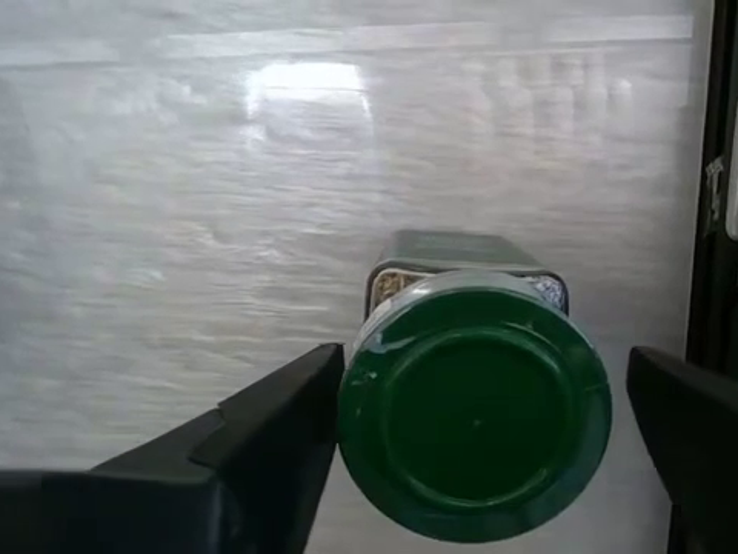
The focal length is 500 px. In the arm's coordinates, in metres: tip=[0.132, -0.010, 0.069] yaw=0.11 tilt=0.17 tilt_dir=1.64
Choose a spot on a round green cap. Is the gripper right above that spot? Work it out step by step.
Round green cap: pixel (475, 403)
Where the gripper would land: (488, 364)
Error right in the image ≈ -0.004 m
Error up in the image ≈ 0.006 m (as if seen from straight overhead; perspective puts the point's pixel below the landing spot)
Image right, in the arm's axes = (cos(yaw), sin(yaw)) = (cos(0.11), sin(0.11)) = (0.994, 0.110)
Image up, in the arm's axes = (-sin(yaw), cos(yaw)) = (-0.110, 0.994)
Move = error right * image right + error up * image up = -0.004 * (0.994, 0.110) + 0.006 * (-0.110, 0.994) = (-0.005, 0.006) m
Target = tip + move = (0.132, -0.010) + (-0.005, 0.006) = (0.127, -0.004) m
Distance to move = sqrt((-0.005)^2 + 0.006^2) = 0.008 m
Lined up (within 0.02 m)? 0.008 < 0.02, so yes
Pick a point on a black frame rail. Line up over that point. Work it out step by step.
Black frame rail: pixel (717, 233)
Where the gripper would land: (488, 364)
Error right in the image ≈ 0.088 m
Error up in the image ≈ 0.022 m
Image right, in the arm's axes = (cos(yaw), sin(yaw)) = (cos(0.11), sin(0.11)) = (0.994, 0.110)
Image up, in the arm's axes = (-sin(yaw), cos(yaw)) = (-0.110, 0.994)
Move = error right * image right + error up * image up = 0.088 * (0.994, 0.110) + 0.022 * (-0.110, 0.994) = (0.085, 0.032) m
Target = tip + move = (0.132, -0.010) + (0.085, 0.032) = (0.217, 0.022) m
Distance to move = sqrt(0.085^2 + 0.032^2) = 0.091 m
Already lined up (within 0.02 m)? 0.091 >= 0.02, so no
